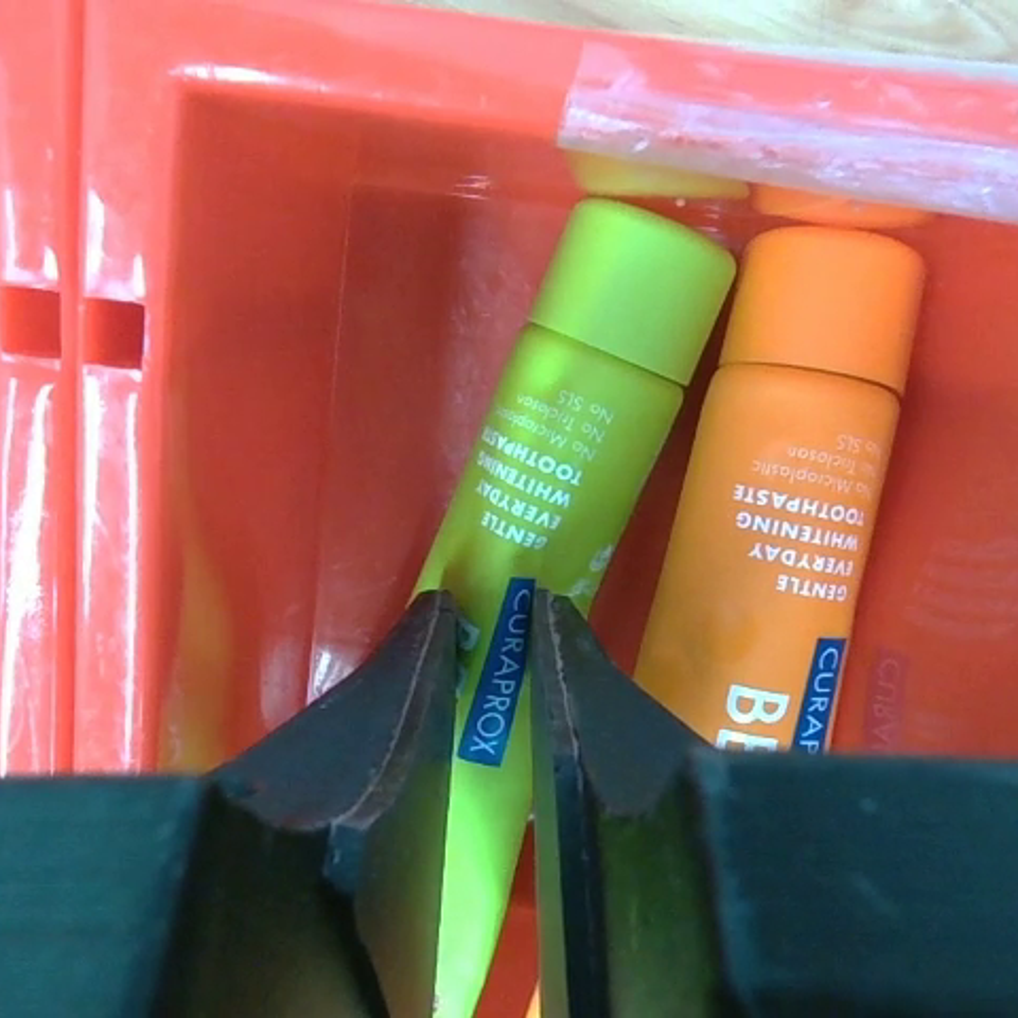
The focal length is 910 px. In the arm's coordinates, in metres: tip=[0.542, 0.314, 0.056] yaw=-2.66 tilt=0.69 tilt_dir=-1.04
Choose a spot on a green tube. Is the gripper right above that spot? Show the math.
Green tube: at (613, 338)
Spot straight below the gripper: (465, 572)
Error right in the picture ≈ 0.025 m
Error up in the picture ≈ 0.045 m
Picture right, in the arm's axes = (cos(yaw), sin(yaw)) = (cos(-2.66), sin(-2.66)) = (-0.886, -0.463)
Picture up, in the arm's axes = (-sin(yaw), cos(yaw)) = (0.463, -0.886)
Move = error right × picture right + error up × picture up = 0.025 × (-0.886, -0.463) + 0.045 × (0.463, -0.886) = (-0.001, -0.051) m
Target = tip + move = (0.542, 0.314) + (-0.001, -0.051) = (0.541, 0.263) m
Length of the move = √((-0.001)² + (-0.051)²) = 0.051 m
Lined up (within 0.02 m)? 0.051 ≥ 0.02, so no
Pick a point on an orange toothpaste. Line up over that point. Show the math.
Orange toothpaste: at (751, 616)
Spot straight below the gripper: (465, 572)
Error right in the picture ≈ 0.044 m
Error up in the picture ≈ 0.005 m (as if seen from straight overhead; perspective puts the point's pixel below the landing spot)
Picture right, in the arm's axes = (cos(yaw), sin(yaw)) = (cos(-2.66), sin(-2.66)) = (-0.886, -0.463)
Picture up, in the arm's axes = (-sin(yaw), cos(yaw)) = (0.463, -0.886)
Move = error right × picture right + error up × picture up = 0.044 × (-0.886, -0.463) + 0.005 × (0.463, -0.886) = (-0.037, -0.025) m
Target = tip + move = (0.542, 0.314) + (-0.037, -0.025) = (0.505, 0.289) m
Length of the move = √((-0.037)² + (-0.025)²) = 0.045 m
Lined up before the move (within 0.02 m)? 0.045 ≥ 0.02, so no
